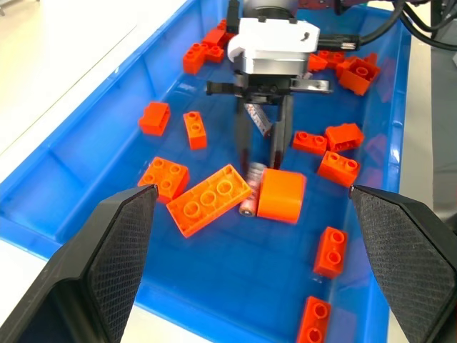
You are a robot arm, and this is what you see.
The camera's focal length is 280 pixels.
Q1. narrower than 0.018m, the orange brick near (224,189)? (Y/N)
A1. N

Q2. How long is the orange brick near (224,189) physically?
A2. around 0.061m

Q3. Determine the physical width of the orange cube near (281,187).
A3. around 0.030m

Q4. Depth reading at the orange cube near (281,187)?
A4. around 0.206m

